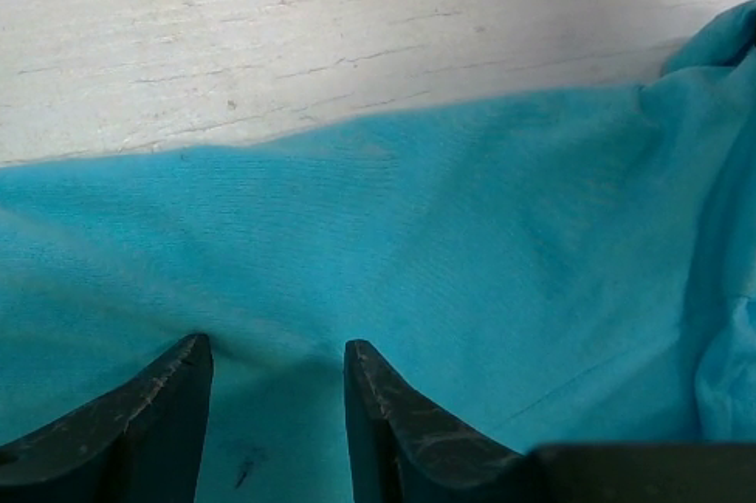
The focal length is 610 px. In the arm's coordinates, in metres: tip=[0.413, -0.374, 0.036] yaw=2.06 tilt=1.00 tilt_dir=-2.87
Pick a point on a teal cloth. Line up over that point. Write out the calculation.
Teal cloth: pixel (572, 262)
Where the gripper would land: (266, 351)
Gap right in the picture ≈ 0.093 m
Gap up in the picture ≈ 0.025 m
Picture right, in the arm's axes = (cos(yaw), sin(yaw)) = (cos(2.06), sin(2.06)) = (-0.470, 0.883)
Picture up, in the arm's axes = (-sin(yaw), cos(yaw)) = (-0.883, -0.470)
Move = gap right × picture right + gap up × picture up = 0.093 × (-0.470, 0.883) + 0.025 × (-0.883, -0.470) = (-0.066, 0.070) m
Goal = tip + move = (0.413, -0.374) + (-0.066, 0.070) = (0.347, -0.304) m
Distance to move = √((-0.066)² + 0.070²) = 0.096 m
Lined up before moving (within 0.02 m)? 0.096 ≥ 0.02, so no
